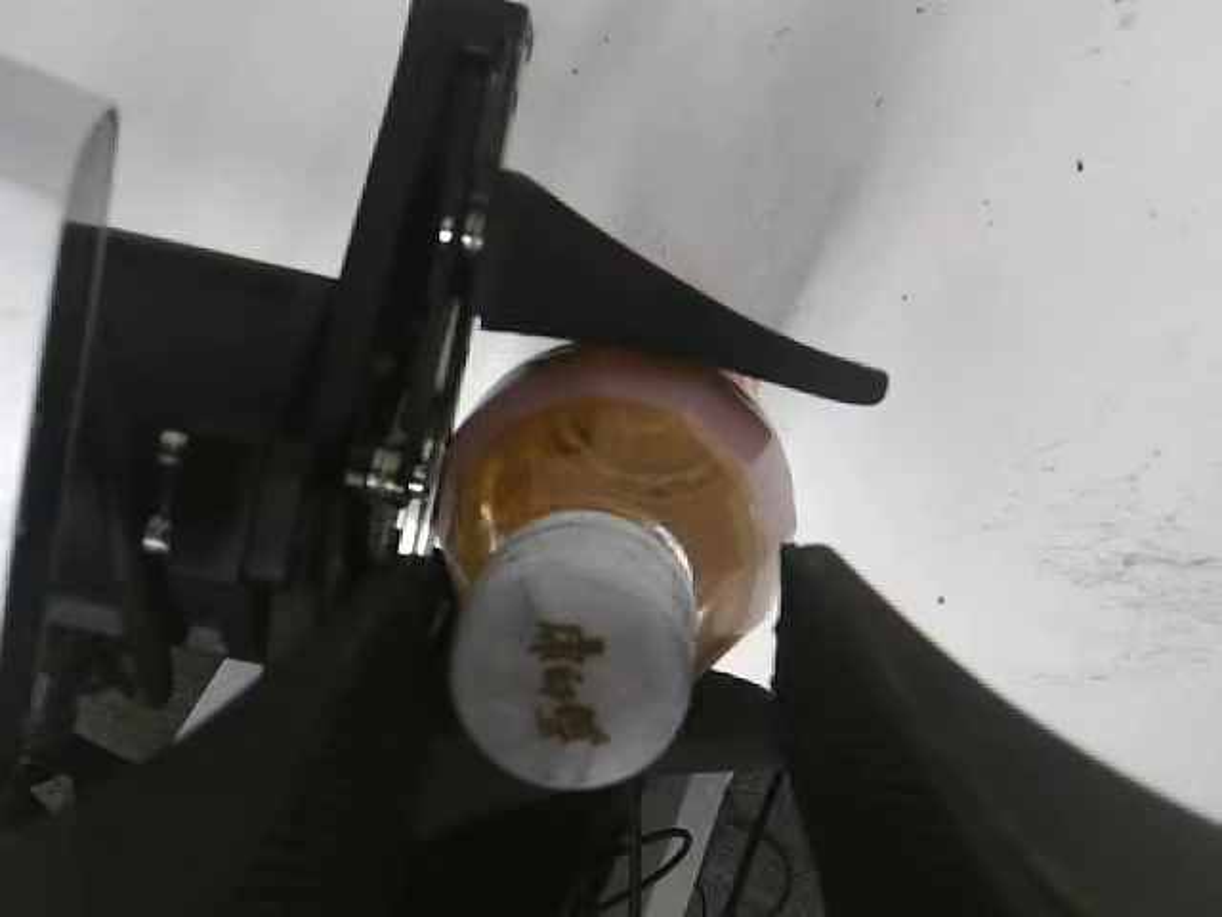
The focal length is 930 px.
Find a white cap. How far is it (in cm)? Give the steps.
Pixel: (575, 635)
Edges: (566, 788), (579, 512)
Size in pixels = √((579 - 566)² + (788 - 512)²) = 276 px
Actual size ≈ 3.2 cm
Depth = focal length · actual size / size in pixels = 930 · 3.2 / 276 = 10.8 cm
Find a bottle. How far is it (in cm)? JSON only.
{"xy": [617, 491], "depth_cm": 14.0}
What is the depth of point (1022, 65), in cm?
28.9
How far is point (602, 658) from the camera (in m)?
0.107
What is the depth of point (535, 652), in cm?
10.7
